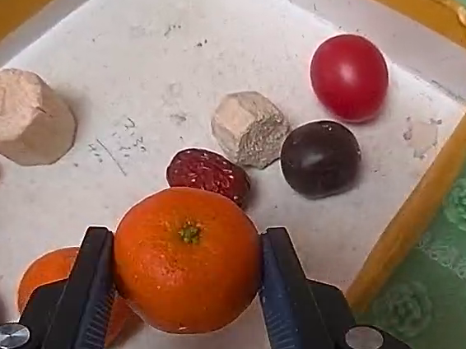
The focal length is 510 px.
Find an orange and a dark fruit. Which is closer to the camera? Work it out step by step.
Orange: pixel (186, 253), depth: about 10.3 cm
Dark fruit: pixel (319, 153), depth: about 16.0 cm
Comparison: 10.3 < 16.0
Closer: orange
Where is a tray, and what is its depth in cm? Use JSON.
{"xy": [182, 5], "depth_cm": 23.6}
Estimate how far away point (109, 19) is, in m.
0.239
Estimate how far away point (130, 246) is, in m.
0.109
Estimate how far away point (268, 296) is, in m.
0.103
